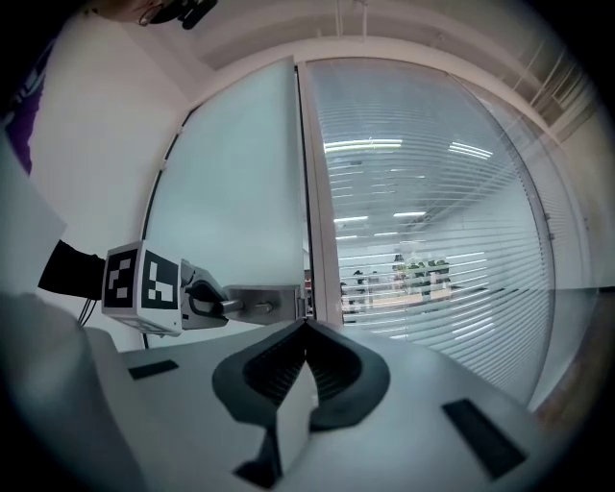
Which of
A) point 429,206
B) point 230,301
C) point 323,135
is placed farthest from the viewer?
point 323,135

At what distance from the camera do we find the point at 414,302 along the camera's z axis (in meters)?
0.270

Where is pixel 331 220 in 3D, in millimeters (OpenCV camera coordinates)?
(57, -63, 330)

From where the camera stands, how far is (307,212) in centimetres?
36.3

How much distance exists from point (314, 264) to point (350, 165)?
28.4 cm

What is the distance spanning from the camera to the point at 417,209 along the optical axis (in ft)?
0.989

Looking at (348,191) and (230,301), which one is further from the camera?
(348,191)

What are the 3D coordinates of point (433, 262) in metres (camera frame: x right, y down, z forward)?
(0.297, 0.035, 0.274)

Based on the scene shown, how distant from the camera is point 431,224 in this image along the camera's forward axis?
28.8 cm

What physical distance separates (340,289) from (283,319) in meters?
0.139

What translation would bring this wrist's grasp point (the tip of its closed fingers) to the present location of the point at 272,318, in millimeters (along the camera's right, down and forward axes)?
(-52, 69, 125)

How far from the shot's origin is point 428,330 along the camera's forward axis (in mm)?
248

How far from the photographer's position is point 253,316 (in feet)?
0.794

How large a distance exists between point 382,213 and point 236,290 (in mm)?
365

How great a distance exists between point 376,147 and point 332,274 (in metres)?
0.385

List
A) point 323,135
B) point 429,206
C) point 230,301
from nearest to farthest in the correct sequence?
point 230,301, point 429,206, point 323,135

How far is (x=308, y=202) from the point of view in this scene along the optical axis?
0.359 meters

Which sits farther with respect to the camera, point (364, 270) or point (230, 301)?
point (364, 270)

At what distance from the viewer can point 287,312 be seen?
0.226 meters

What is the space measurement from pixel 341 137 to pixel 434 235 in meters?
0.383

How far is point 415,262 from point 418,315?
12.1cm

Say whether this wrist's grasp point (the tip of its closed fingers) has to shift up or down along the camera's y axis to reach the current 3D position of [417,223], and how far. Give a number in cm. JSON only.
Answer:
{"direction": "up", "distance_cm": 11.1}

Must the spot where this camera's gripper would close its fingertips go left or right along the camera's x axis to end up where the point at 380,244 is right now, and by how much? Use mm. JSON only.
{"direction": "right", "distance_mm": 174}

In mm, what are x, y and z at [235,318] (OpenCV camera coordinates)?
(-137, 138, 249)

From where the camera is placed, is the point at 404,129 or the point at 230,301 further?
the point at 404,129

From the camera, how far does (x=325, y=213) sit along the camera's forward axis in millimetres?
336

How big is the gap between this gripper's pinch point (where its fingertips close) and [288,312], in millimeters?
133
